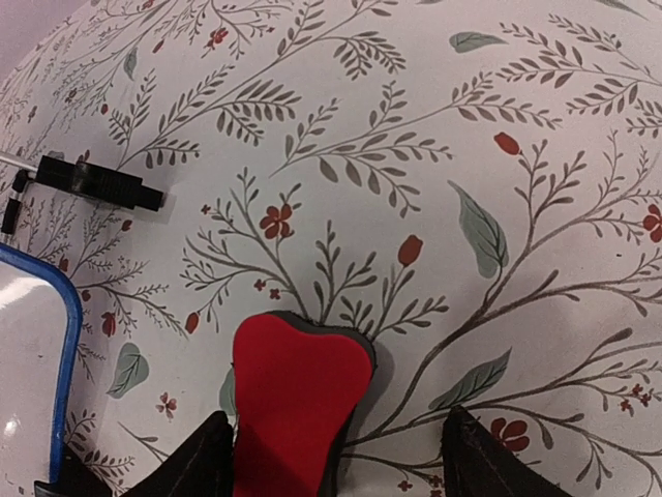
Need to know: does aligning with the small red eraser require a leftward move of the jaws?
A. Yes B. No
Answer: A.
